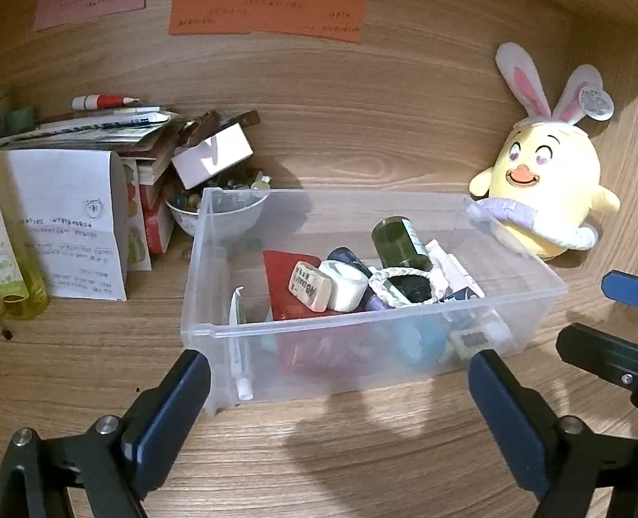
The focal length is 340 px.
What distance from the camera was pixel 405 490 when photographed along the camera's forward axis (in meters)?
0.158

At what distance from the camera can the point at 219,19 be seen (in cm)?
28.3

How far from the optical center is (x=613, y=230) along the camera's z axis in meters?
0.321

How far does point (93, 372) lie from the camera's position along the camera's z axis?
20.0cm

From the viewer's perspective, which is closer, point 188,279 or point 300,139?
point 188,279

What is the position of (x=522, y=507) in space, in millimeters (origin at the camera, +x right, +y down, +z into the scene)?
(121, 152, 139)

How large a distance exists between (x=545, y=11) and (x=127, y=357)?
62.8 cm

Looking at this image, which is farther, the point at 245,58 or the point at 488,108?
the point at 488,108

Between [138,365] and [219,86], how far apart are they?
0.286 m

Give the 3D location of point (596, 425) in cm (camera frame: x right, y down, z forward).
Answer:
(21.8, 13.4, 18.0)

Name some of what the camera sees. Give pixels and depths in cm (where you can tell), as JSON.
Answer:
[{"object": "red booklet", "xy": [285, 268]}, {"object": "yellow bunny-eared plush", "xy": [543, 195], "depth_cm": 31.7}, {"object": "white tape roll", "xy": [343, 284], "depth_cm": 23.7}, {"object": "bowl", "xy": [223, 215], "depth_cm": 29.1}, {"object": "paper box", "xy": [213, 157], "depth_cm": 29.8}, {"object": "clear plastic bin", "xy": [207, 332]}]

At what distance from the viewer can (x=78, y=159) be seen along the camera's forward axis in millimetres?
195

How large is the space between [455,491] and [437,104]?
408 millimetres

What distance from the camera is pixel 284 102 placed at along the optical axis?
35.2 centimetres

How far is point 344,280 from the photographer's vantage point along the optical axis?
0.237m

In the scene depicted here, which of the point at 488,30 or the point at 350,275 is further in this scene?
the point at 488,30

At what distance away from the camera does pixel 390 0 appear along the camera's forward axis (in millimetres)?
297

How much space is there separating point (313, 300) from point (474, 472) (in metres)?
0.156
